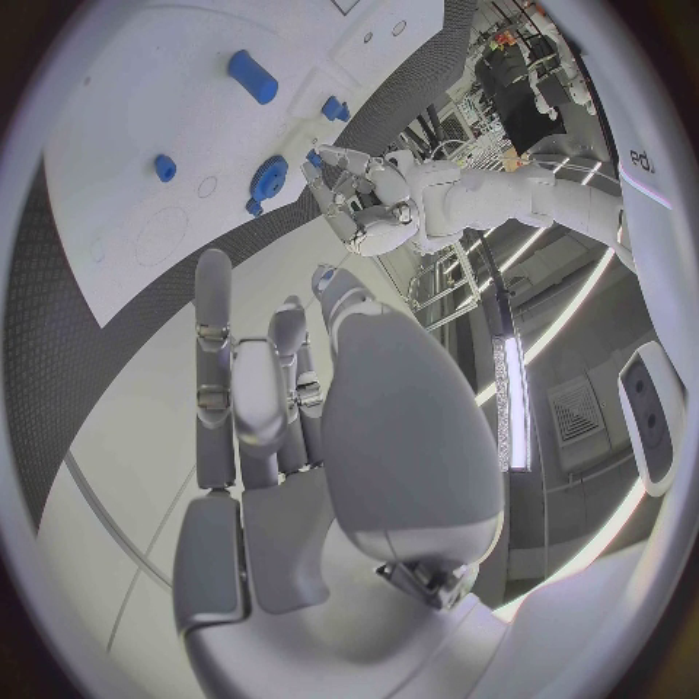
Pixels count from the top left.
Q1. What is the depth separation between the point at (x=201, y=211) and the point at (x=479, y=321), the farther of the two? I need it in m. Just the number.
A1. 2.17

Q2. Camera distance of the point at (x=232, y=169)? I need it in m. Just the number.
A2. 0.16

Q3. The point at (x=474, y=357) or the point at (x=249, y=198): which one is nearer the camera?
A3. point at (x=249, y=198)

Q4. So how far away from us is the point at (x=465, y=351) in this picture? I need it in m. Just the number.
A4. 2.36

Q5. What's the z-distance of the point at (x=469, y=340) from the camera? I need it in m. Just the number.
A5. 2.38

